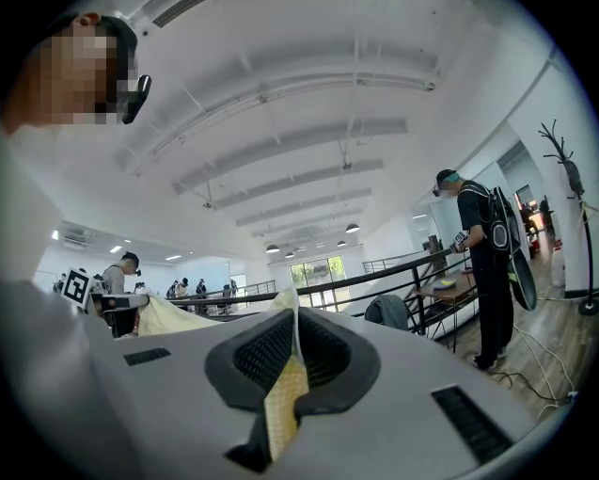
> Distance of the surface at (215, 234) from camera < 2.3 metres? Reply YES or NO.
NO
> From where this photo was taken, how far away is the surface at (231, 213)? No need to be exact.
5.1 metres from the camera.
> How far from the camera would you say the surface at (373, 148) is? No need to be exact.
Roughly 3.1 metres from the viewpoint.
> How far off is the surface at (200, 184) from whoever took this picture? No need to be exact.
Depth: 3.1 metres.
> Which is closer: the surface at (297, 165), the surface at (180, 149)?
The surface at (180, 149) is nearer the lens.
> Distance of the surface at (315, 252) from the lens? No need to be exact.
Around 7.9 metres.
